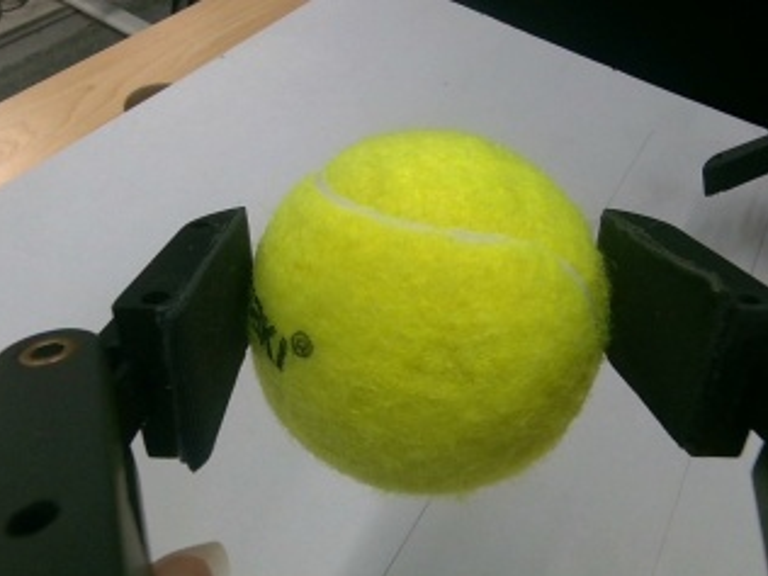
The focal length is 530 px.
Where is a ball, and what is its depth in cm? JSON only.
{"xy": [426, 312], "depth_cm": 6.6}
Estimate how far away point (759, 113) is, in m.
0.512
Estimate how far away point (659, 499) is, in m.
0.236
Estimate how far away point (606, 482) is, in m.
0.239
